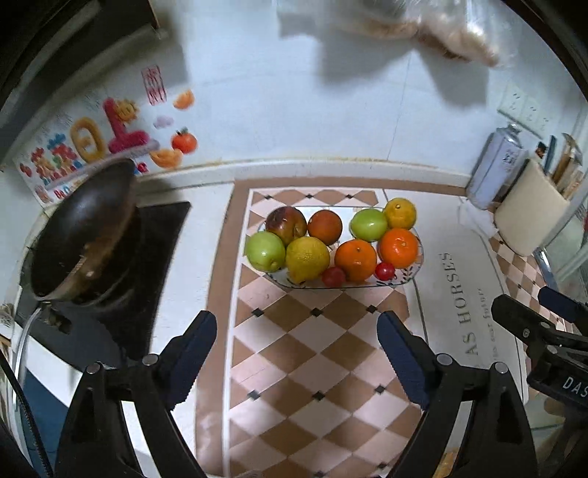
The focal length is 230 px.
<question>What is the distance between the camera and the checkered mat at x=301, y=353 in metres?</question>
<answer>0.277 m</answer>
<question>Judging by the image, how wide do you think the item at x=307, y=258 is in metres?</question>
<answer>0.061 m</answer>
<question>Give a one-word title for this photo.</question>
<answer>Kitchen</answer>
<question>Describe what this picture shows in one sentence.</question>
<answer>A black robotic gripper reaches over a kitchen counter where a plate of colourful fruit sits on a checkered mat, with a dark pan on the left.</answer>
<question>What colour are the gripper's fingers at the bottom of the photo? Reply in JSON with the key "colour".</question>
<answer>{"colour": "black"}</answer>
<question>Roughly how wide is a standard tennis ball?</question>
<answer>About 6.7 centimetres</answer>
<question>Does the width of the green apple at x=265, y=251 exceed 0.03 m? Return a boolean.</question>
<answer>True</answer>
